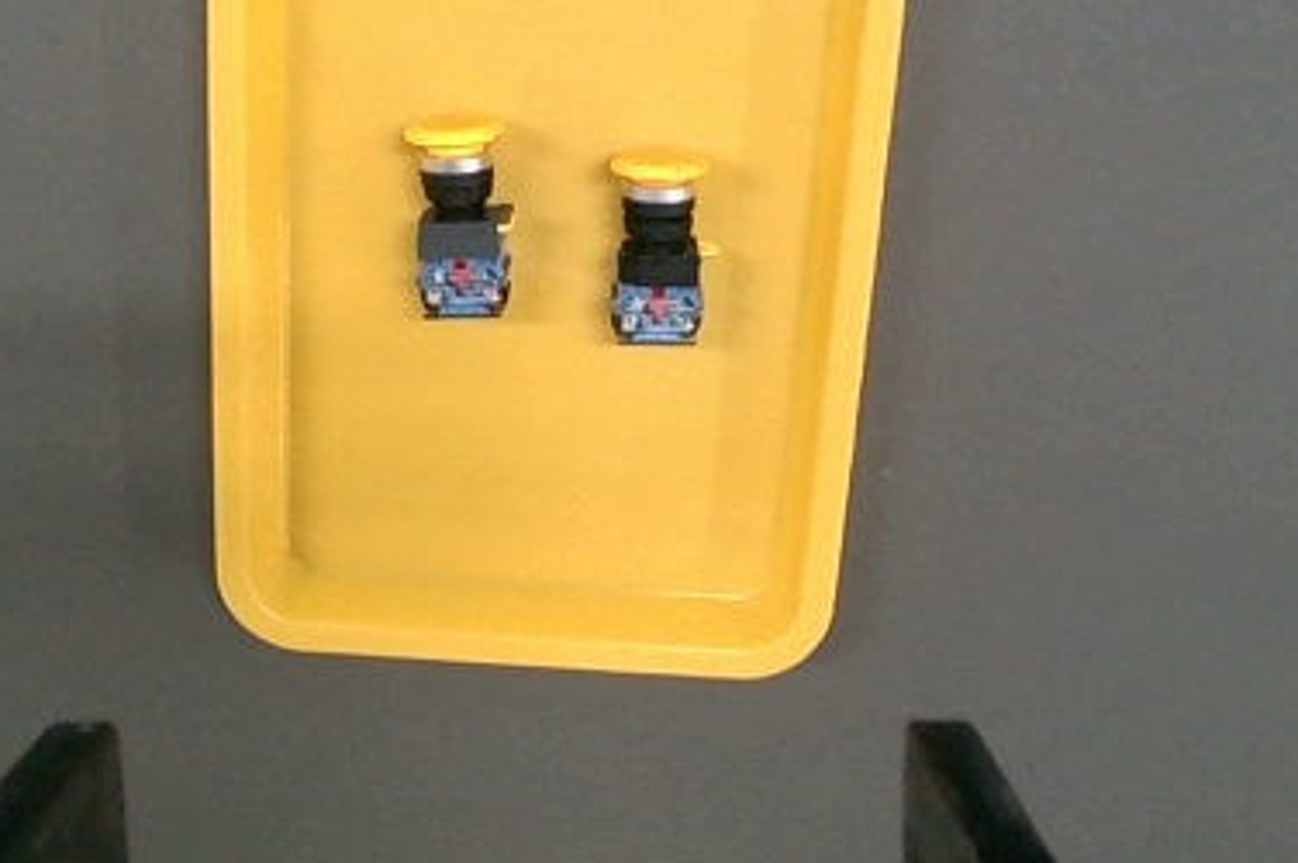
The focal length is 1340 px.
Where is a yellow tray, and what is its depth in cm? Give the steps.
Position in the image: (533, 491)
Edges: (212, 243), (871, 284)
Apparent size = sqrt((871 - 212)^2 + (284 - 243)^2) = 660 px
Real size ≈ 26.4 cm
Distance from the camera = focal length * real size / apparent size = 1340 * 26.4 / 660 = 53.6 cm
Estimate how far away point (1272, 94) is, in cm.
53.8
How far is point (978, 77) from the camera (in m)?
0.54
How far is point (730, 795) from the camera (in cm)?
62.7
